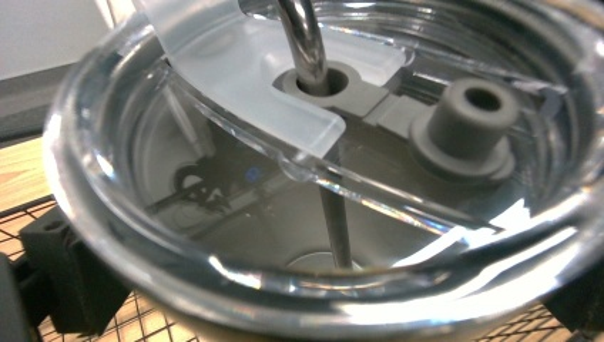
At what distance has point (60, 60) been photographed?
1331 millimetres

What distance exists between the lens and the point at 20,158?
10.28 inches

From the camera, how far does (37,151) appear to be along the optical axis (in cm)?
26.7
